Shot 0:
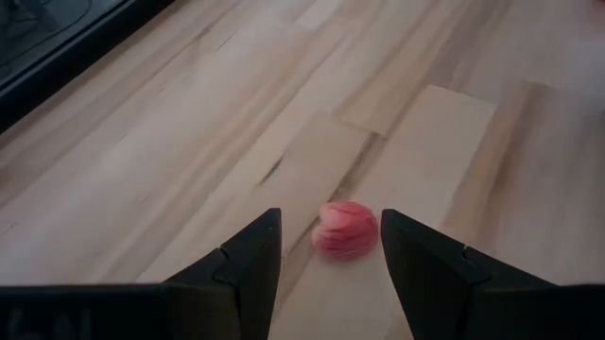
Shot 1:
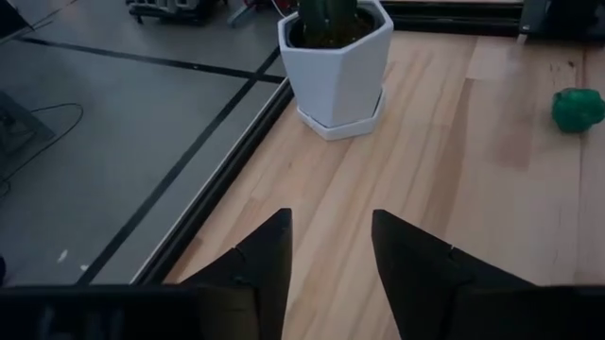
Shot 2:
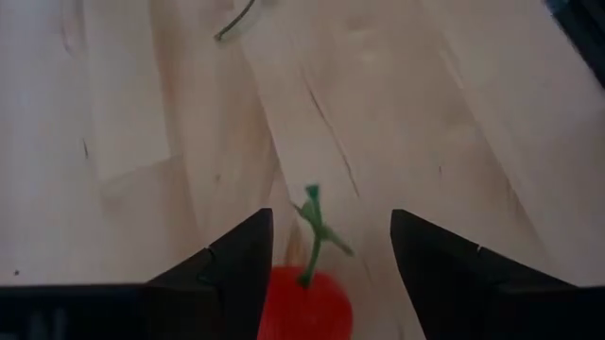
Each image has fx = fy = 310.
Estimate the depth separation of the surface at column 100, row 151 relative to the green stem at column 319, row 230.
0.025 meters
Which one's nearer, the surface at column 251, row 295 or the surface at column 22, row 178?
the surface at column 251, row 295
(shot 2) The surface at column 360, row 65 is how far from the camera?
0.157 meters
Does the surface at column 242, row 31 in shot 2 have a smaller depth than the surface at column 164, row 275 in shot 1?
yes
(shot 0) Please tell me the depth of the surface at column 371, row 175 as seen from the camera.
0.167 meters
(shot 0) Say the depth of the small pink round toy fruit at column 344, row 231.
0.133 meters
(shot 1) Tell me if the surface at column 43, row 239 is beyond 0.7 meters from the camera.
yes
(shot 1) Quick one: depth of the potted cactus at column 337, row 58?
0.326 meters
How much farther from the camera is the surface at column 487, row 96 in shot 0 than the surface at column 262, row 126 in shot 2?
0.027 meters
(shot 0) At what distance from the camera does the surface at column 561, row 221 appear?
0.140 meters
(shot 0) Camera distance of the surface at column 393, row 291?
0.136 meters
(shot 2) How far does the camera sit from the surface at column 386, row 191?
0.139 meters
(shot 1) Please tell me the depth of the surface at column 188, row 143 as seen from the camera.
1.864 meters
